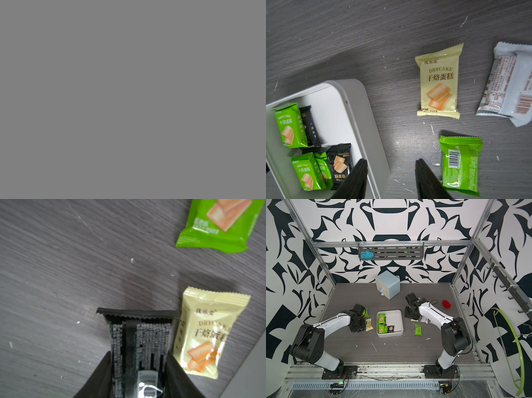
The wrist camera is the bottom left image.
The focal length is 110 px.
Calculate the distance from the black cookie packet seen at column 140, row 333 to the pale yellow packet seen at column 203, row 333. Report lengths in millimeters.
66 millimetres
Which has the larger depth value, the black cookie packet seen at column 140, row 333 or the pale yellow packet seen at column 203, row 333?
The pale yellow packet
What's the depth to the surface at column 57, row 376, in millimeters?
121 millimetres
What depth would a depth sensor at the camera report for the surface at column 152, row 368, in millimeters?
72 millimetres
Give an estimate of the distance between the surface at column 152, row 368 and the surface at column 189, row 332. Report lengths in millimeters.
47 millimetres
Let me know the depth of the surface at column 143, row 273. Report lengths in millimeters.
95 millimetres
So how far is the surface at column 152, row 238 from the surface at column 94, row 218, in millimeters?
46 millimetres
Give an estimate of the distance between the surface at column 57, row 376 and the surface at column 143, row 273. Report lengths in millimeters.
134 millimetres
